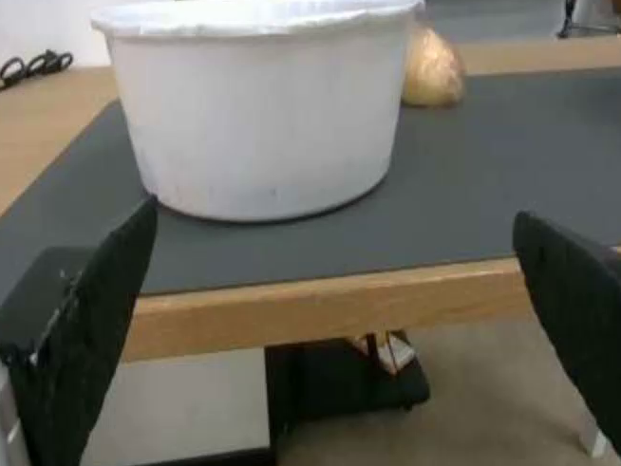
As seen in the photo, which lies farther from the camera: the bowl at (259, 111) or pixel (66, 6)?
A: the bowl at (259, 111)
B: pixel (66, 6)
B
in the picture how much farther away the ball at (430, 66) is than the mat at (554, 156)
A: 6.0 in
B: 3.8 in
B
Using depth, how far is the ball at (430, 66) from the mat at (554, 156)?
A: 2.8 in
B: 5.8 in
B
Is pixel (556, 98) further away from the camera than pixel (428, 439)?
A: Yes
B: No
B
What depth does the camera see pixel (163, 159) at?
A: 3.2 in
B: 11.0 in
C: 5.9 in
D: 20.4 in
B
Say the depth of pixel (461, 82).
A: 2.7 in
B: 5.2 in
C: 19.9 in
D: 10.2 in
C
